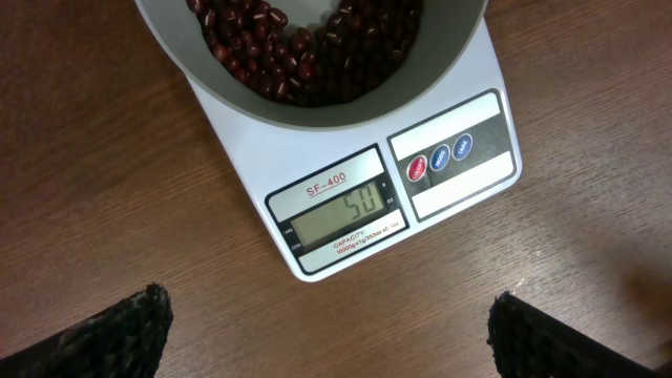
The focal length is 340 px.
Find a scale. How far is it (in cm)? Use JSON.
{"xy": [353, 187], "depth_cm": 19.0}
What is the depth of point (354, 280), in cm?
22.2
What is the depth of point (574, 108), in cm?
22.0
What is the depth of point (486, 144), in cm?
19.7
